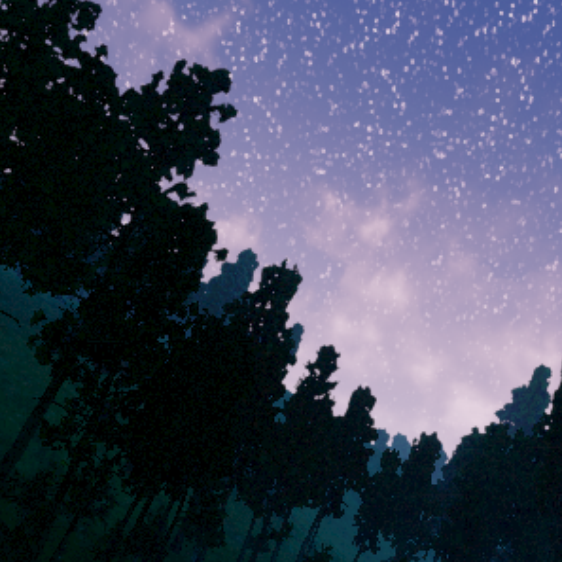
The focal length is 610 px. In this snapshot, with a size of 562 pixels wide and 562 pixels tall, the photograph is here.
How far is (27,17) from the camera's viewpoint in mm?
66826

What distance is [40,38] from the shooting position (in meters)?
68.0

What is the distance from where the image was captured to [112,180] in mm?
73186

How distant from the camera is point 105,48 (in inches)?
2653
